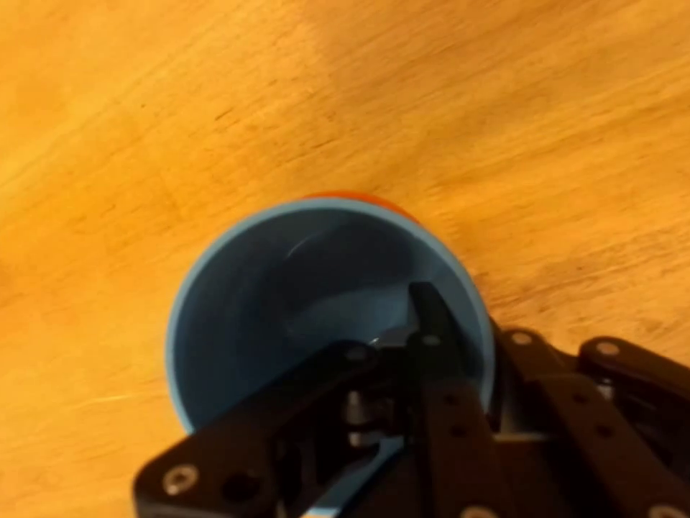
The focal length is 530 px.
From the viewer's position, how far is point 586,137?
204 mm

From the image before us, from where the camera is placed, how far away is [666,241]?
0.667 feet

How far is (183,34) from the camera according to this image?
25.5 centimetres

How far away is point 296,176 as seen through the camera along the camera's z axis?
0.254 metres

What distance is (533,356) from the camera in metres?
0.121

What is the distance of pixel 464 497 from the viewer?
0.231 ft

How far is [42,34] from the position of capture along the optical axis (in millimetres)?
287

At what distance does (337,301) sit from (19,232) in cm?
24.3

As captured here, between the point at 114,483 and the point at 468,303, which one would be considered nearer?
the point at 468,303

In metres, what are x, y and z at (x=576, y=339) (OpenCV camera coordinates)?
(0.100, 0.035, 0.226)

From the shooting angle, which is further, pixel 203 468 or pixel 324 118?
pixel 324 118

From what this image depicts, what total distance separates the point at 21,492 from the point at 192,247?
0.929 ft

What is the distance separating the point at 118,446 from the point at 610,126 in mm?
346

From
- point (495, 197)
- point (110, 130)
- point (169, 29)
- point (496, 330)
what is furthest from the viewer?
point (110, 130)

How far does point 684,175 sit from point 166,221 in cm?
24.4

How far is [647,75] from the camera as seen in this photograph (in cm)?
19.1

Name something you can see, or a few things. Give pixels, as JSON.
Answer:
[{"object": "orange cup", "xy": [359, 197]}]

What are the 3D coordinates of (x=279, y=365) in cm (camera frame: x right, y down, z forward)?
(-2.5, 4.0, 19.9)
